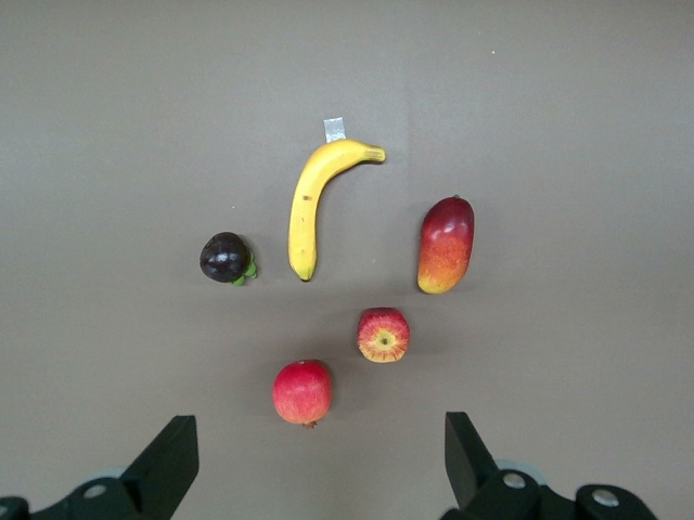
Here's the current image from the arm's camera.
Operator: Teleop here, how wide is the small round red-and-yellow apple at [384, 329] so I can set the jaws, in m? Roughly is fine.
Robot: 0.06 metres
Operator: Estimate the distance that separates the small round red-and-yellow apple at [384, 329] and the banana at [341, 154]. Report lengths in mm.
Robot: 217 millimetres
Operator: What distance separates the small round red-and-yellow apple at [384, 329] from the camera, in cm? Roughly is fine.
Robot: 50 centimetres
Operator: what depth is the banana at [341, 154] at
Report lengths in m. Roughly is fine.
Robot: 0.50 metres
